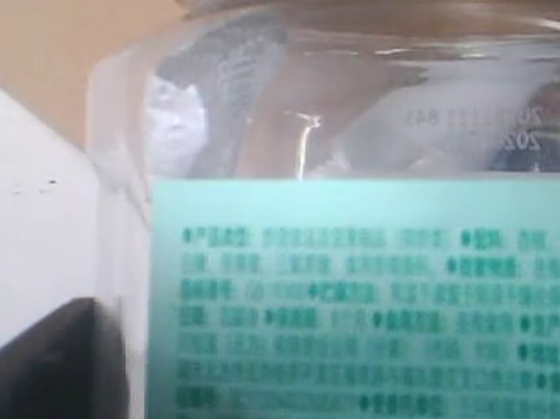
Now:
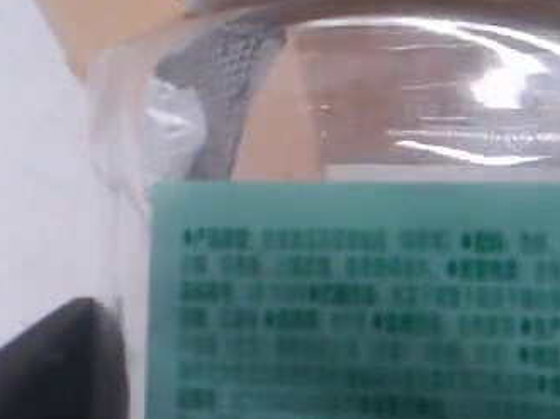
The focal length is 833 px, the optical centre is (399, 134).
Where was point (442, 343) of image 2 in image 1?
moved
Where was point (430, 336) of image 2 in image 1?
moved
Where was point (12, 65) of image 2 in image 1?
out of view
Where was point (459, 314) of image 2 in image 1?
moved
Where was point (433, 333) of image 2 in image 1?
moved
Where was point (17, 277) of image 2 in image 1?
out of view
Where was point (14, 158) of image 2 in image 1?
out of view
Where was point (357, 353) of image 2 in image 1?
moved
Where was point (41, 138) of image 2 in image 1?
out of view
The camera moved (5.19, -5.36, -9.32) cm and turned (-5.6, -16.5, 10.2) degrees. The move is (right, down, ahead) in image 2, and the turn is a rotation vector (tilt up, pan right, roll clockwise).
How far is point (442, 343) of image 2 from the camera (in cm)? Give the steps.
Match in image 1: it moved, so can't triangulate
Estimated depth ≈ 6.2 cm
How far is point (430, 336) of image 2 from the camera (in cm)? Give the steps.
Match in image 1: it moved, so can't triangulate
Estimated depth ≈ 6.2 cm
